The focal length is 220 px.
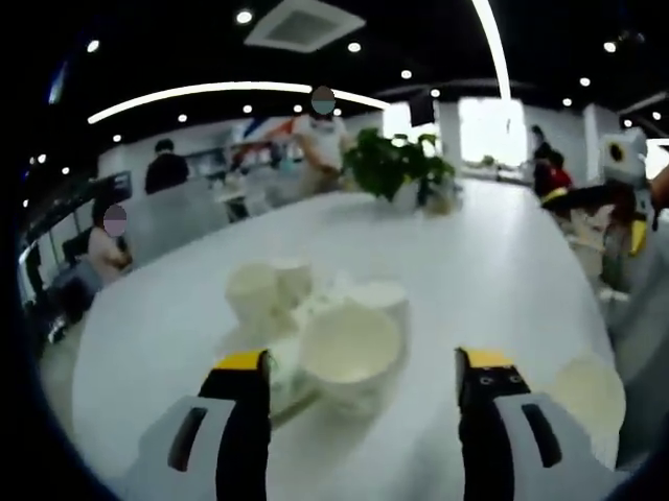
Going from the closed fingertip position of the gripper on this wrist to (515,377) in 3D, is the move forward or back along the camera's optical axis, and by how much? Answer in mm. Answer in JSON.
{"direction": "back", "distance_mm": 53}

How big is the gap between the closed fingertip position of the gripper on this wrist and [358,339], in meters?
0.03

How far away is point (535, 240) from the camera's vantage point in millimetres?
453

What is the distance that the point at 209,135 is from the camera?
11.518ft

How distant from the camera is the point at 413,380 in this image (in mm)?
192

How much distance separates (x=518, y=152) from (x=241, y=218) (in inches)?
215.17

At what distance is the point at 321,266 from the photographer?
0.44 meters

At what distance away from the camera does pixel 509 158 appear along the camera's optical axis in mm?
3781

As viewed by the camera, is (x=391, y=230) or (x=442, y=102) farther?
(x=442, y=102)

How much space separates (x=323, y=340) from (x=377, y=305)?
5.4 centimetres

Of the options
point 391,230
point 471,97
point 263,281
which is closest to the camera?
point 263,281

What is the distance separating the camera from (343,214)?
798 millimetres

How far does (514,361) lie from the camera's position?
179mm

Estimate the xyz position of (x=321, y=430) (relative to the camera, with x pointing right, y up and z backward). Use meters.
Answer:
(-0.030, -0.150, -0.148)

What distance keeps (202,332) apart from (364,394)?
0.918 ft

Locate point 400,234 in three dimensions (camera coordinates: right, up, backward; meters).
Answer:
(0.114, 0.057, -0.560)

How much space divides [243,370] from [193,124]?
5326 millimetres

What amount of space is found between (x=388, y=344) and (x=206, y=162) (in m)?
5.12

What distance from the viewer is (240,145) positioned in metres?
4.16

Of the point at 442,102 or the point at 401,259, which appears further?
the point at 442,102

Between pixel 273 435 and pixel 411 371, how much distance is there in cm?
15.0

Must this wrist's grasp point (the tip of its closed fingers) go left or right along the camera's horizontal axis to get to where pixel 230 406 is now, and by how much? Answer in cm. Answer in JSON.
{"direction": "left", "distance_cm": 4.4}

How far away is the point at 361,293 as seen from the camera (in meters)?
0.20

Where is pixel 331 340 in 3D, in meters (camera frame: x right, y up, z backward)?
(-0.017, -0.059, -0.148)

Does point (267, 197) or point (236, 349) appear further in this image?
point (267, 197)

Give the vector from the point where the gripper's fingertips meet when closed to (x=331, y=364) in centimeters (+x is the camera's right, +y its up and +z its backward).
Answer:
(-1.3, -1.7, -0.4)

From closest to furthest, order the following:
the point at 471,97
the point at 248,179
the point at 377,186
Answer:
the point at 377,186
the point at 248,179
the point at 471,97
